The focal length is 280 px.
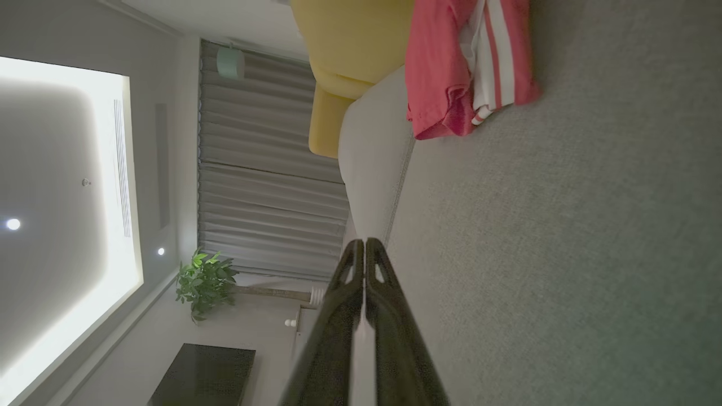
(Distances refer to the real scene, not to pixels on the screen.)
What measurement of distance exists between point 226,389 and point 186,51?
3.538 metres

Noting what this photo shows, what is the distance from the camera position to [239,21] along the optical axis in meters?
2.000

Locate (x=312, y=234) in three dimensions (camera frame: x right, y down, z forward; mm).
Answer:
(-709, 130, 4032)

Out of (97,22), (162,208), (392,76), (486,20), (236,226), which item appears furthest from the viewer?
(236,226)

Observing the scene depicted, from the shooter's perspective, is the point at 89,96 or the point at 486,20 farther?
the point at 89,96

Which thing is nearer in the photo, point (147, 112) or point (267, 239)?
point (147, 112)

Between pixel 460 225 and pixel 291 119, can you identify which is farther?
pixel 291 119

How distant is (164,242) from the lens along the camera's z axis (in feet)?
11.795

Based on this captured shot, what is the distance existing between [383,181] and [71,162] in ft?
9.065

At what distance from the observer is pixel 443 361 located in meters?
0.218

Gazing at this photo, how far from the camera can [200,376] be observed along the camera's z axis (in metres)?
2.438

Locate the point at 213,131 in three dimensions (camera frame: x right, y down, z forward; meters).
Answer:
(-1.843, -1.167, 3.428)

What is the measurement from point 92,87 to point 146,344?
2.367 meters

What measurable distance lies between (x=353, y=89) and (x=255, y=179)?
2.357 metres

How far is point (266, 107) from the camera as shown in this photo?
3371 mm

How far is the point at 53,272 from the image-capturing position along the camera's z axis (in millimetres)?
2021

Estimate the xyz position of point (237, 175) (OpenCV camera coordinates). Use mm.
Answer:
(-1635, -661, 3641)

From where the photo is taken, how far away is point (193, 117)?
10.774 ft

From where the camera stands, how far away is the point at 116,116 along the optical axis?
2.362 metres

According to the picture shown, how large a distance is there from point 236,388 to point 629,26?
9.843 feet

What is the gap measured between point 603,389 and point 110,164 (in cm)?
337.2

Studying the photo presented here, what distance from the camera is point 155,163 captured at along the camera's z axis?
10.215ft

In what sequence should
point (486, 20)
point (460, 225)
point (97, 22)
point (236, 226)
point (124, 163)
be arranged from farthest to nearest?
point (236, 226), point (124, 163), point (97, 22), point (460, 225), point (486, 20)
